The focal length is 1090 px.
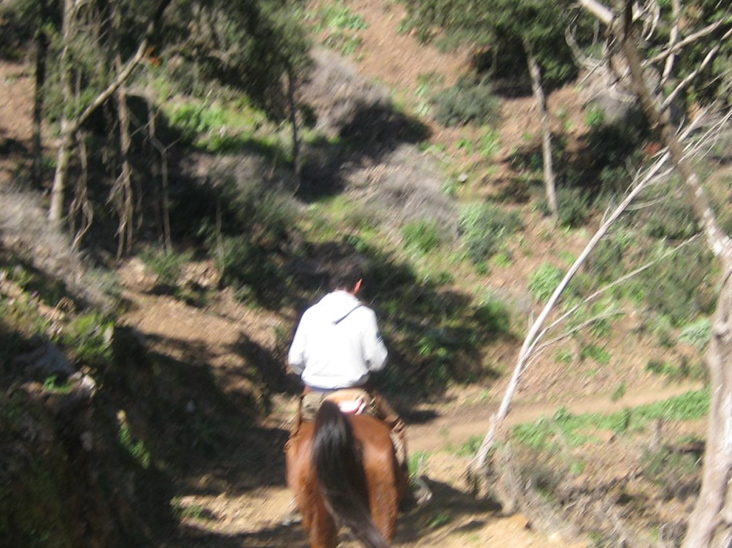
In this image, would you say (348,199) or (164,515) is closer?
(164,515)

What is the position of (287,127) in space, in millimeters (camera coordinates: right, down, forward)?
(-2360, -4426, 33451)

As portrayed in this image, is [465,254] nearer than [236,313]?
No

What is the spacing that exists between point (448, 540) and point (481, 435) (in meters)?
9.13

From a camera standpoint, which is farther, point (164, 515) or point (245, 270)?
point (245, 270)

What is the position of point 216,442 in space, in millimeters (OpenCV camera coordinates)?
(-2111, 2379, 15321)

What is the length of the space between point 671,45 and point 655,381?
642 inches

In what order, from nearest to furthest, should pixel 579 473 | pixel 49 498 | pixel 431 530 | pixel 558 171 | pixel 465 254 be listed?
pixel 49 498 < pixel 431 530 < pixel 579 473 < pixel 465 254 < pixel 558 171

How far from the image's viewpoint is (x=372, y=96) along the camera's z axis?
35.7 metres

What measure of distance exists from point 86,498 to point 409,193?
24.1 m

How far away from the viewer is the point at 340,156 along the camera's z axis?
33.1 metres

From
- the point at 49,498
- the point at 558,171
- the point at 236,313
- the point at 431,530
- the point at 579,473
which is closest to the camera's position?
the point at 49,498

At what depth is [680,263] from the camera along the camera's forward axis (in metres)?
20.0

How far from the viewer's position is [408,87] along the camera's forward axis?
39677 mm

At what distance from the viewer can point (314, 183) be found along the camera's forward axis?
3160cm

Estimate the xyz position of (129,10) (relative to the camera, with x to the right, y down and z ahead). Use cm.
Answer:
(-404, -450, 1910)

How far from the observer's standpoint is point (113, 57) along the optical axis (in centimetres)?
1911

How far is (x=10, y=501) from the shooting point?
6370 millimetres

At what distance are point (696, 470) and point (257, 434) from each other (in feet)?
25.1

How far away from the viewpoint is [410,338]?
24.5 meters

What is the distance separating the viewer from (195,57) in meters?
20.9

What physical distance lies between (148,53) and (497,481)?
1043 cm

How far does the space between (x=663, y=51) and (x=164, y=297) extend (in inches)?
511
